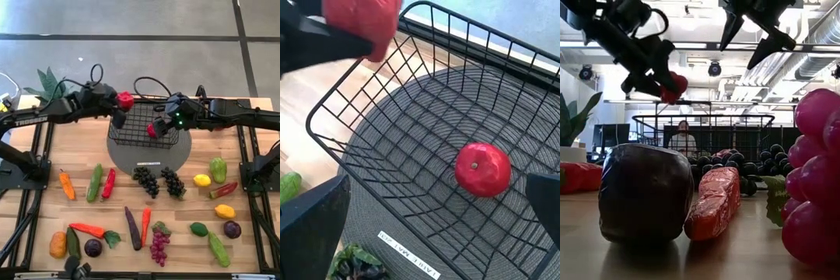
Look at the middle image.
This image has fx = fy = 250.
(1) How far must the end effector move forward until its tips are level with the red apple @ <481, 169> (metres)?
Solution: about 0.17 m
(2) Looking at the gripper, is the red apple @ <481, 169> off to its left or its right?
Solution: right
